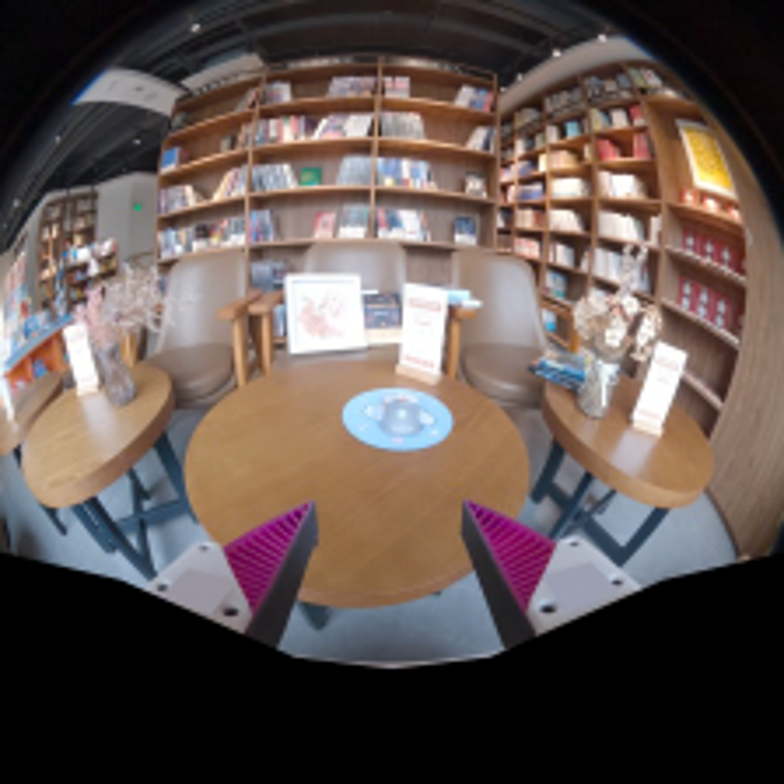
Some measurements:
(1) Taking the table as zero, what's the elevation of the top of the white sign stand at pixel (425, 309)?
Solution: It reaches 0.193 metres.
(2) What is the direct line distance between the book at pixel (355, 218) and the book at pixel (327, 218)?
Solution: Around 0.304 metres, point to point.
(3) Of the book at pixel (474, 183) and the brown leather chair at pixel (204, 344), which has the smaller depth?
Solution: That's the brown leather chair.
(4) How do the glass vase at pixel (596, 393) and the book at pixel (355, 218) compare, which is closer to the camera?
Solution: The glass vase is closer to the camera.
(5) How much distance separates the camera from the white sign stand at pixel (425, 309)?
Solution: 0.648 metres or so.
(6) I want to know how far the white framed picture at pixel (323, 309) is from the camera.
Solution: I'd estimate 1.064 metres.
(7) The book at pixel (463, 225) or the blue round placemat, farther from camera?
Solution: The book.
